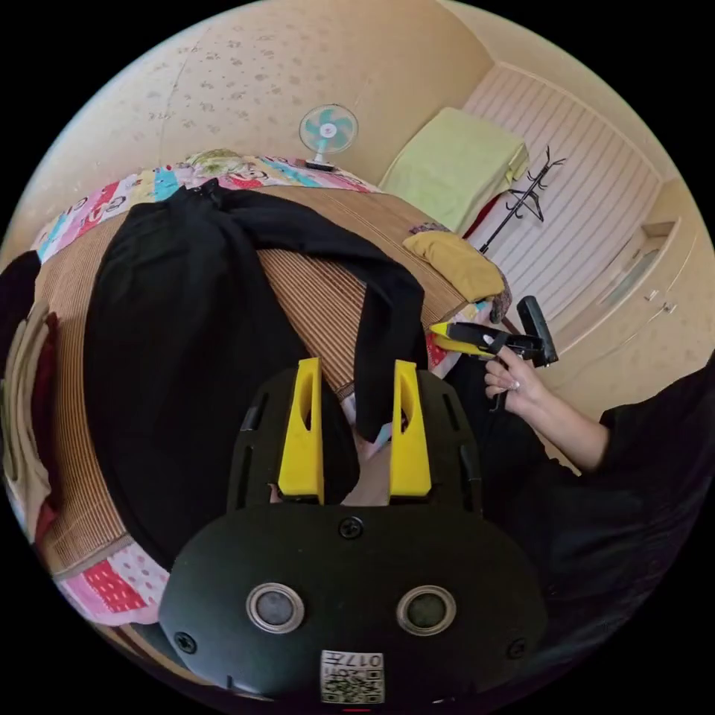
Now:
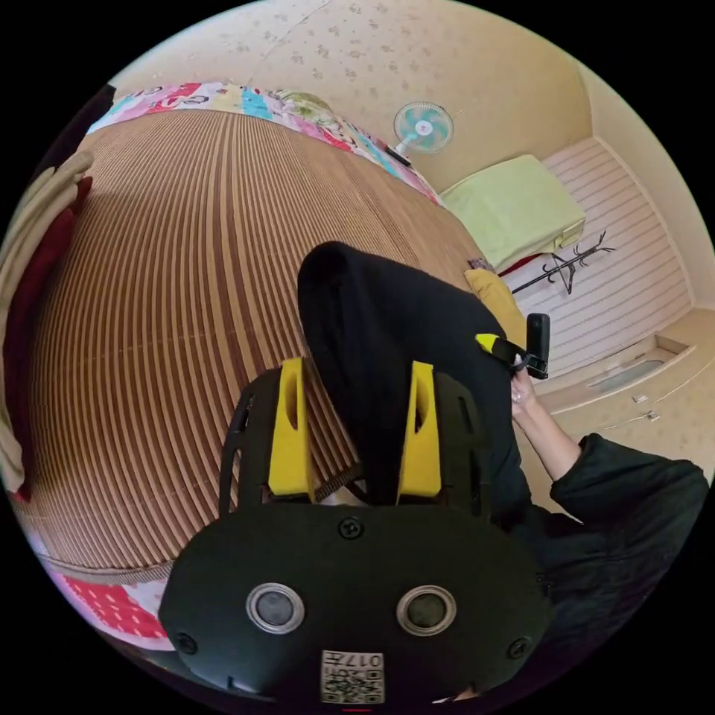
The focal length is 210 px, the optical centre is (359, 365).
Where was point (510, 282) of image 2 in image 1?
[480, 236]
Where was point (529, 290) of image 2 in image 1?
[501, 235]
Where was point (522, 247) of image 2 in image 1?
[476, 197]
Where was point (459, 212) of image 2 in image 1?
[404, 191]
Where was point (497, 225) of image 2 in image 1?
[444, 187]
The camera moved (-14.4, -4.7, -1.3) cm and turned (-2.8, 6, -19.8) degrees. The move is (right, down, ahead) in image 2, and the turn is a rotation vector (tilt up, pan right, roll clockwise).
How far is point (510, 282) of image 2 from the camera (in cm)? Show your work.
In image 1: (480, 236)
Lens distortion: too large to triangulate
Depth by eye ≈ 183.8 cm
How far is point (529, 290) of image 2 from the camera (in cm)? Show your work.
In image 1: (501, 235)
Lens distortion: too large to triangulate
Depth by eye ≈ 172.1 cm
